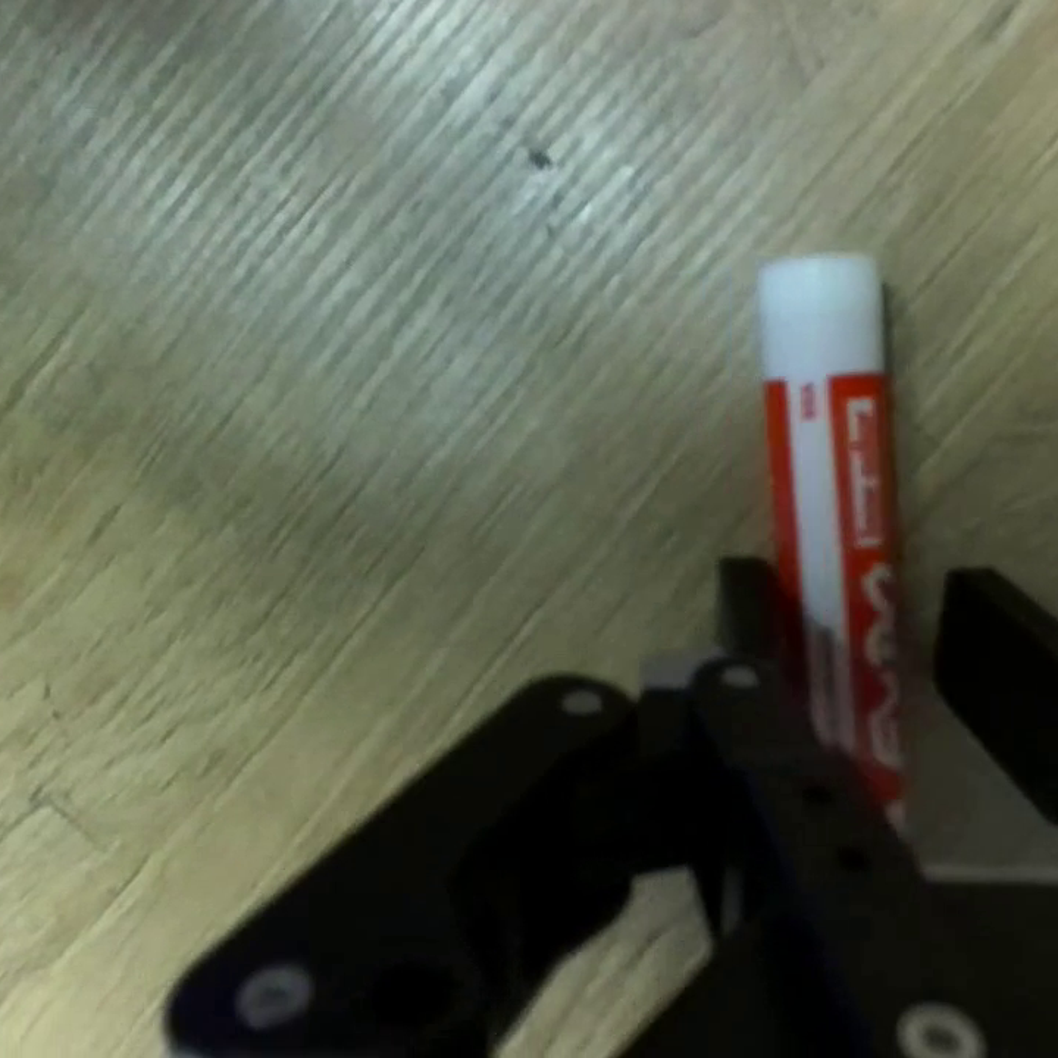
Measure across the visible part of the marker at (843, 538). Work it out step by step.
Real size ≈ 1.7 cm
Opposite edges: (776, 543), (893, 536)
Apparent size = √((893 - 776)² + (543 - 536)²) = 117 px
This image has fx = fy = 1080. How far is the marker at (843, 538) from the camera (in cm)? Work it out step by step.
Depth = focal length × real size / apparent size = 1080 × 1.7 / 117 = 15.7 cm
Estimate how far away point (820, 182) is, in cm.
16.5
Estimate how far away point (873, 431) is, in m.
0.159
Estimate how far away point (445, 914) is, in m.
0.091
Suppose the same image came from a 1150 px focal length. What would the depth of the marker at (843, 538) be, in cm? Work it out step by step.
Depth = focal length × real size / apparent size = 1150 × 1.7 / 117 = 16.7 cm
